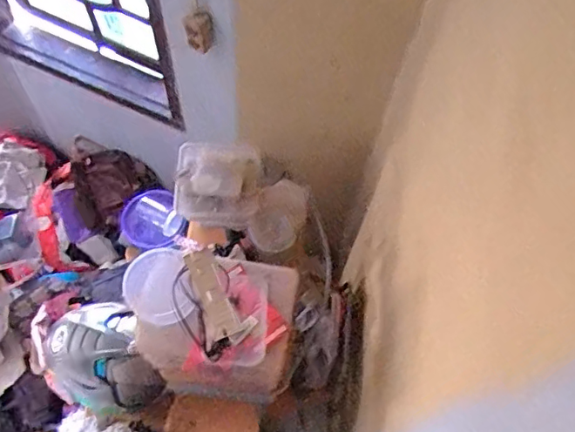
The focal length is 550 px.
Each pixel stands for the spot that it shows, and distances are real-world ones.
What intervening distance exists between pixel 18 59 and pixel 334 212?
4.457ft

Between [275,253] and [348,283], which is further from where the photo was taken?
[348,283]

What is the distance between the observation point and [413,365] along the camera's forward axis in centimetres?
120.1

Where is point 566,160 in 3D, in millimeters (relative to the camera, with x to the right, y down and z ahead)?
(470, -93, 932)

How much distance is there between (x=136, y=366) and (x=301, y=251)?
1.578ft

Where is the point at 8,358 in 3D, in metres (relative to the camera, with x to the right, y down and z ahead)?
(-0.992, 0.506, 1.964)

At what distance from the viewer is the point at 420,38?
1267mm

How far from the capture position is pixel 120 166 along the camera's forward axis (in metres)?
2.528

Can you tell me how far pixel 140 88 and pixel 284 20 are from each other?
883 millimetres

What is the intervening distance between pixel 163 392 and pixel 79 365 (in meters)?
0.204

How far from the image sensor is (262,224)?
1383mm

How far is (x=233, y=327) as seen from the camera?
1.086 metres

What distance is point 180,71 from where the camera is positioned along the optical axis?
1731mm

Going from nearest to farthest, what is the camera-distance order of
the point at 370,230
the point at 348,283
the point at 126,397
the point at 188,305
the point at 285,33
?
the point at 188,305
the point at 126,397
the point at 285,33
the point at 370,230
the point at 348,283

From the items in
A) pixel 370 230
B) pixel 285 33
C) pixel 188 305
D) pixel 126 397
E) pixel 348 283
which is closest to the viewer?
pixel 188 305

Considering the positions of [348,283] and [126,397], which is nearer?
[126,397]

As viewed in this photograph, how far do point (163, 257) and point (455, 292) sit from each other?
1.917 feet

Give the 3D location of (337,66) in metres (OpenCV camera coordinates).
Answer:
(0.144, -0.429, 1.589)

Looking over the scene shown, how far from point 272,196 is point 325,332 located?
54.5 cm

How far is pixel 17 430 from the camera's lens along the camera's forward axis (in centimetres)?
198.8

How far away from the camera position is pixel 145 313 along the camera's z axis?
3.768 feet

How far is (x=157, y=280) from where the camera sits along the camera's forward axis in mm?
1118

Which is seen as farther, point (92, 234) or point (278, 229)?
point (92, 234)
